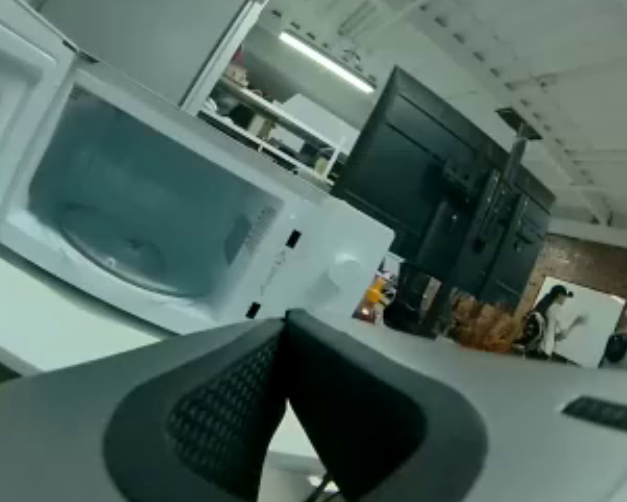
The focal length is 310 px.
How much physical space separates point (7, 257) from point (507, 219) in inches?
66.08

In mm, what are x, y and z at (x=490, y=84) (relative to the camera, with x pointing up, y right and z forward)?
(1576, 1848, 2686)

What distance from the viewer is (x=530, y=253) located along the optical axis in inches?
62.51

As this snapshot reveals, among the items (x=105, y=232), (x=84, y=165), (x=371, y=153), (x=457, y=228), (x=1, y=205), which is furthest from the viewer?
(x=457, y=228)

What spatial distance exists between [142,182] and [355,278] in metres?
0.429

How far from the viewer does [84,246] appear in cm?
33.1

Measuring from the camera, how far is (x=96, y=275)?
1.074 ft

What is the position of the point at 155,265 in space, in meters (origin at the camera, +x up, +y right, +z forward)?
(-0.030, -0.234, 0.443)

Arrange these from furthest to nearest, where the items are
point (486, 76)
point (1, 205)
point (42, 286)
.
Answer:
point (486, 76), point (42, 286), point (1, 205)

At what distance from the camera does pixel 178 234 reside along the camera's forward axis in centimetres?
58.4

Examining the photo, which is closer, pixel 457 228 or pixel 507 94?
pixel 457 228

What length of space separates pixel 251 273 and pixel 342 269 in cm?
11.3

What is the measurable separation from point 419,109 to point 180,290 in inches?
49.10

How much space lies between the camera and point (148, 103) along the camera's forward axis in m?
0.290

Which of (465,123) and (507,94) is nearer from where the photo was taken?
(465,123)

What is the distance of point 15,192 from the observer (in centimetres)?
26.2

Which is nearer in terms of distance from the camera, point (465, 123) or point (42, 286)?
point (42, 286)

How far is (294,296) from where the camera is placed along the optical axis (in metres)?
0.401

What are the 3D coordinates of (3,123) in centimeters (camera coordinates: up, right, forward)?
(10.1, -29.1, 19.7)

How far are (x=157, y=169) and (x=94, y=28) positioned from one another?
1.800ft

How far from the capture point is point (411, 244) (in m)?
1.352

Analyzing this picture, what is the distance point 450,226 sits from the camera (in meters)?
1.379

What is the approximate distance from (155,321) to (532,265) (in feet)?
6.184
